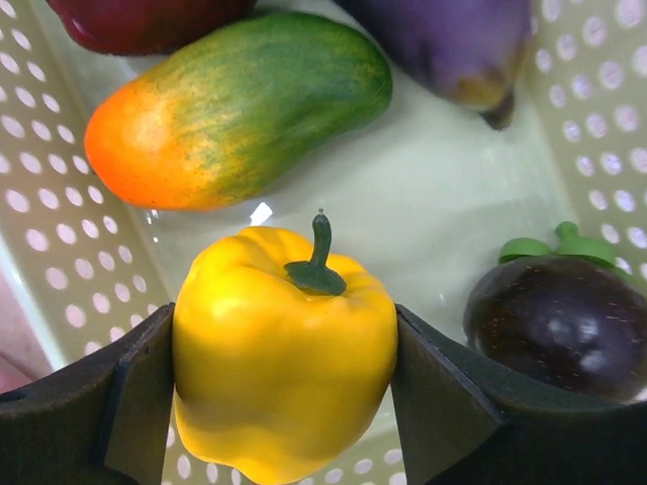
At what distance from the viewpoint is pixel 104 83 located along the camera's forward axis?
0.20 m

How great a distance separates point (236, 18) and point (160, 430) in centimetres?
15.0

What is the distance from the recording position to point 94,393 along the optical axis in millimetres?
81

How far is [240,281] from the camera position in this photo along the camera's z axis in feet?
0.37

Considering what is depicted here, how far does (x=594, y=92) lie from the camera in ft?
0.50

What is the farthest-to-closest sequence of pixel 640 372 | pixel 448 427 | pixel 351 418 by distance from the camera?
1. pixel 640 372
2. pixel 351 418
3. pixel 448 427

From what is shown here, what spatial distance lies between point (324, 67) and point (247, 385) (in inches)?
4.35

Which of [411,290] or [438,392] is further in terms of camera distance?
[411,290]

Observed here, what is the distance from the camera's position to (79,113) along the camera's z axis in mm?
200

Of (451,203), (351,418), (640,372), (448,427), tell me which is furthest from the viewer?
(451,203)

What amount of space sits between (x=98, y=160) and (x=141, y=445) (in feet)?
0.35

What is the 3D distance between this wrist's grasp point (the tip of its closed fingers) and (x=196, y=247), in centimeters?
8.8

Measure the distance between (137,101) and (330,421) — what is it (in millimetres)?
125

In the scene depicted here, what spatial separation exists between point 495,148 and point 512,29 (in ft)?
0.19

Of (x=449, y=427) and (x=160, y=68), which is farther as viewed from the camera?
(x=160, y=68)

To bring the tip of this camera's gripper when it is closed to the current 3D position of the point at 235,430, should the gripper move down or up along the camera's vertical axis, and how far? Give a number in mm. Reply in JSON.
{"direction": "down", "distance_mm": 25}

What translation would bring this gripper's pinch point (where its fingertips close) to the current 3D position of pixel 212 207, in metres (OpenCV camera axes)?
(-0.032, -0.042, 0.029)

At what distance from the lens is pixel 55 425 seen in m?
0.07

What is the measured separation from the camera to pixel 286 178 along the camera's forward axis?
207mm

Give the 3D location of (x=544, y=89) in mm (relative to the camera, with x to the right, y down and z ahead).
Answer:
(87, -60, 180)

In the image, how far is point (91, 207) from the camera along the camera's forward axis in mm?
184

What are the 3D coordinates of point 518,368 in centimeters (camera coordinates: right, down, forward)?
(6.9, 4.5, 16.1)

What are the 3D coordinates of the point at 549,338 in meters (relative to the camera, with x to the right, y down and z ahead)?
(0.077, 0.033, 0.155)

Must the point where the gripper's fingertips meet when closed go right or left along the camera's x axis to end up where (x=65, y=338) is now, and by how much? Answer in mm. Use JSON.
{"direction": "left", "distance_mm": 76}

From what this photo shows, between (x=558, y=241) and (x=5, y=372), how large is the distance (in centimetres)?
28.0

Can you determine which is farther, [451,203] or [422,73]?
[451,203]

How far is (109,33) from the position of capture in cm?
15.5
